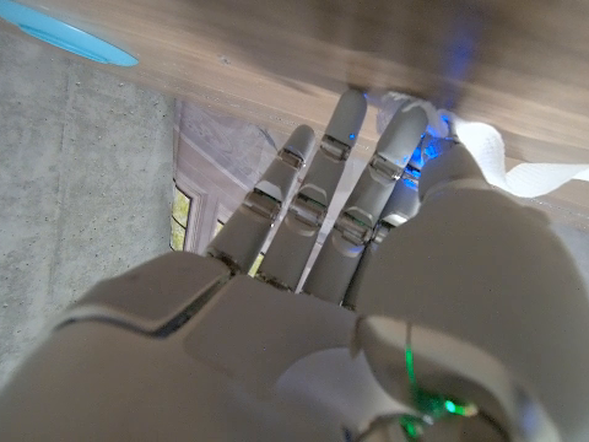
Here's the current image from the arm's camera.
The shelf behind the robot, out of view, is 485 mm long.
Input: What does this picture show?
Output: A grey robotic hand with jointed fingers reaches toward a wooden surface where a white strip of material lies, with a light blue object at the upper left and a grey, concrete-like surface on the left.
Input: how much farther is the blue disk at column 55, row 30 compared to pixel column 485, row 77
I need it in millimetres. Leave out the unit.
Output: 161
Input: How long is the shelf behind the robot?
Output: The shelf behind the robot is 485 mm long.
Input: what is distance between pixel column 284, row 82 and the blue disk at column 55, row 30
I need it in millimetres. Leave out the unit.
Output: 192
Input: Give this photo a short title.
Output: Robot hand reaching toward white strap
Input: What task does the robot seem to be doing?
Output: It seems to be grasping or handling a white strip of material on a wooden surface.
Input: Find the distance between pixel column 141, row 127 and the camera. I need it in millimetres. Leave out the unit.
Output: 754
